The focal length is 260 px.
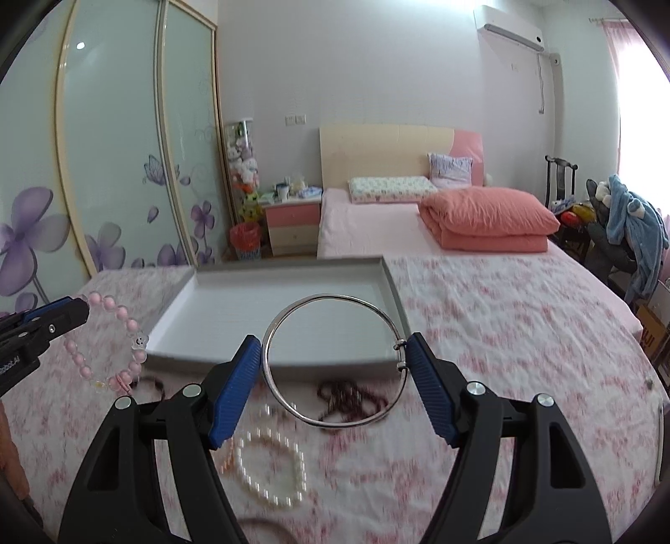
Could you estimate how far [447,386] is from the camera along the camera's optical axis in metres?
0.071

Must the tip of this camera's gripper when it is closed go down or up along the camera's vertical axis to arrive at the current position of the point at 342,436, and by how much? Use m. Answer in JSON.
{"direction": "down", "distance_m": 0.104}

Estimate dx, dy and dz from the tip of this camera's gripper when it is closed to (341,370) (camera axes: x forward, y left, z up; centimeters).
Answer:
(9.8, -0.5, -5.4)

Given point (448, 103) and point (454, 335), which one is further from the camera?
point (448, 103)

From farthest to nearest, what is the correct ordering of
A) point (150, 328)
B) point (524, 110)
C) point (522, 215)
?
point (524, 110)
point (522, 215)
point (150, 328)

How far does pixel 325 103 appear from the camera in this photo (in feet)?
6.044

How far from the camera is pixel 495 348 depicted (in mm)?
253

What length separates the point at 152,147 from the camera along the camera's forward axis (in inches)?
43.15

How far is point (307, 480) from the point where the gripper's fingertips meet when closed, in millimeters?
132

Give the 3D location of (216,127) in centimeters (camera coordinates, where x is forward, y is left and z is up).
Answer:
(183.8, 103.3, 126.0)

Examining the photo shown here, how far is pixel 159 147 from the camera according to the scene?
1164 millimetres

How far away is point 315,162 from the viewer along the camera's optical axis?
2.106m

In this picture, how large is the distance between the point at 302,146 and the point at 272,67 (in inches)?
32.18

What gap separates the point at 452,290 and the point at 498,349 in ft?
0.424

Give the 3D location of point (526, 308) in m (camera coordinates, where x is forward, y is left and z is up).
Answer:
(0.303, -0.285, -0.055)

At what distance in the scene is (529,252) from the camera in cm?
105.2

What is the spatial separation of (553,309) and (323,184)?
204.5 cm

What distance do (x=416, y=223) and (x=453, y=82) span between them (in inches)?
61.62

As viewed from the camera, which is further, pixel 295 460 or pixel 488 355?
pixel 488 355

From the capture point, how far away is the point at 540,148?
1892mm

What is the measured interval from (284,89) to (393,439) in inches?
93.18

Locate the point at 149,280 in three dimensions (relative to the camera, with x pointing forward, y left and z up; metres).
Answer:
(0.440, 0.387, -0.020)

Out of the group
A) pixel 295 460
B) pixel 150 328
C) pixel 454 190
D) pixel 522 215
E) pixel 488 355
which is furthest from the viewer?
pixel 454 190

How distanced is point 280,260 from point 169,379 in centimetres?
24.7

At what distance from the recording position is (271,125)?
1.929m

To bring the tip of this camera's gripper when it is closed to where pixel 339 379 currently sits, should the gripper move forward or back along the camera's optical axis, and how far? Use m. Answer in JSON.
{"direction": "forward", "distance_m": 0.106}

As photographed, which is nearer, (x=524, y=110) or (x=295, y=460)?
(x=295, y=460)
